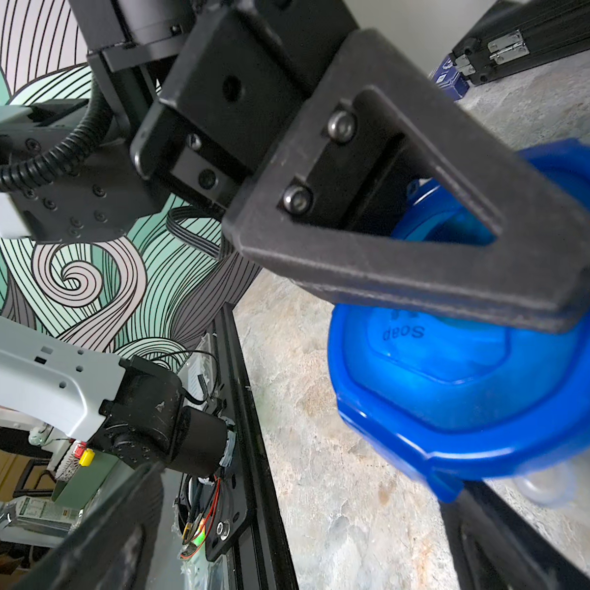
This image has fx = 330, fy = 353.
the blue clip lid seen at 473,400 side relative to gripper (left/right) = Right
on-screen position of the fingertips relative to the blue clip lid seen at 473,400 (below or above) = Below
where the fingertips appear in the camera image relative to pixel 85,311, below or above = Below
